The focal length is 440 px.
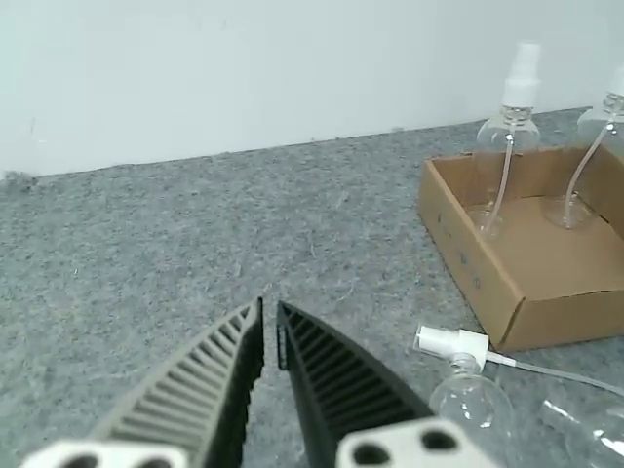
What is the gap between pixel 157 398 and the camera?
0.089 meters

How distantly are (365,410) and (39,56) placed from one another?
58.5cm

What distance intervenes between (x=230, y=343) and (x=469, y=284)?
0.991 ft

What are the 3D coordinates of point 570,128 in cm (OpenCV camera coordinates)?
(35.8, -15.1, 60.9)

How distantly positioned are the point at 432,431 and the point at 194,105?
1.846 feet

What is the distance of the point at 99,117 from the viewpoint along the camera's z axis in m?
0.563

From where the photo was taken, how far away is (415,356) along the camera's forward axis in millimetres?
347

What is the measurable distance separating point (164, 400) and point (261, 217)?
39.9 centimetres

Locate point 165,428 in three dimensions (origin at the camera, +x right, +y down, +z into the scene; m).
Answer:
(-0.027, 0.035, 0.081)

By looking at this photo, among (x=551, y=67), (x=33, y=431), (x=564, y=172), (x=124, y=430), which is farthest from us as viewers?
(x=551, y=67)

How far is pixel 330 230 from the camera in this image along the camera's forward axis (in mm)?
463

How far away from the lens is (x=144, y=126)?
0.578 meters

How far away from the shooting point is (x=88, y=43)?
509 millimetres

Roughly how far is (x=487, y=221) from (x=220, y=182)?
1.006ft

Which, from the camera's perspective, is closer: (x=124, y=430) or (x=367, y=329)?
(x=124, y=430)

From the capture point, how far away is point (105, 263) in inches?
17.24

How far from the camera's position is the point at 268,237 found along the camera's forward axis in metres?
0.460

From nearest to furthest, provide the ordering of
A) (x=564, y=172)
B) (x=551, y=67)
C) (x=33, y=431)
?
(x=33, y=431)
(x=564, y=172)
(x=551, y=67)

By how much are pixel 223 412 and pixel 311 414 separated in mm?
18

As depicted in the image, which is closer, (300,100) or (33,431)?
(33,431)

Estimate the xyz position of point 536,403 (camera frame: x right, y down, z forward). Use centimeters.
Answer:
(15.4, 11.3, 30.1)

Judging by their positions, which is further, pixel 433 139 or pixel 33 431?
pixel 433 139

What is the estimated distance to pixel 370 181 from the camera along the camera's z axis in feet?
1.715
